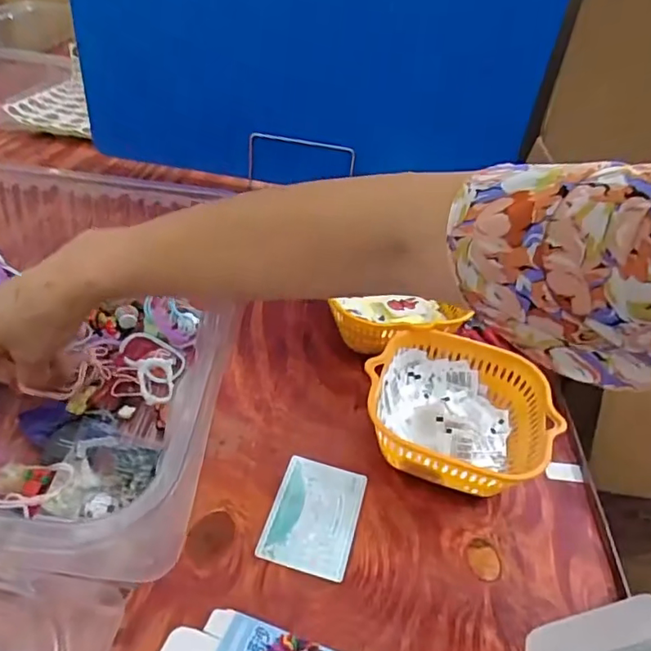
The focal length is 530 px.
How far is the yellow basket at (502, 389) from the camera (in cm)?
43.0
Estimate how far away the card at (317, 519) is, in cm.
38.7
